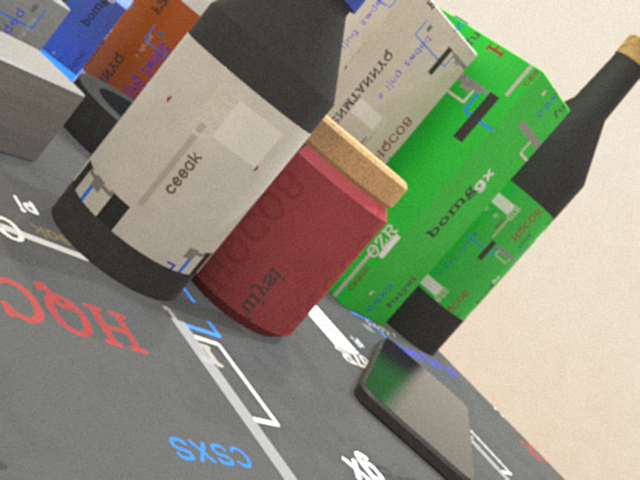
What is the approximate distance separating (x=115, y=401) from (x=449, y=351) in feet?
12.531

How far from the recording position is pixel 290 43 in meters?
0.296

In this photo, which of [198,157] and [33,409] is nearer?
[33,409]

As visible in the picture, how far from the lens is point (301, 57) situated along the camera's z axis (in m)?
0.298

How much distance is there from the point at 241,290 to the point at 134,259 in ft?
0.219

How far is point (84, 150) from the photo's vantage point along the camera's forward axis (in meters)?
0.436

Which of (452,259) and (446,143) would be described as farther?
(452,259)

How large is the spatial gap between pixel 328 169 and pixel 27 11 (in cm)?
15.7

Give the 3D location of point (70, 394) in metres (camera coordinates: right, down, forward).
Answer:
(-0.068, 0.042, 0.216)

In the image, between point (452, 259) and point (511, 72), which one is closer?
point (511, 72)

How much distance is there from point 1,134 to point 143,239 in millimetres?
81

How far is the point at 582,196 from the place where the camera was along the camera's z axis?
12.520 ft

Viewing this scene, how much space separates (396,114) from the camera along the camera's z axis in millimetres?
549

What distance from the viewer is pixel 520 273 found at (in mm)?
3880

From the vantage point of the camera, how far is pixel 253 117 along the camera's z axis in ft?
0.977

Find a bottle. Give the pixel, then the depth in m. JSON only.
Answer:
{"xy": [517, 210], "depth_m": 0.625}

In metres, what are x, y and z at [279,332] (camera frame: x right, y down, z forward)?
(-0.019, 0.044, 0.378)

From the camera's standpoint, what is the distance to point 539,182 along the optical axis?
0.621 metres

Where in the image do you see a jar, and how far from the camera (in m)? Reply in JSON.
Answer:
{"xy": [301, 233], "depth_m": 0.357}
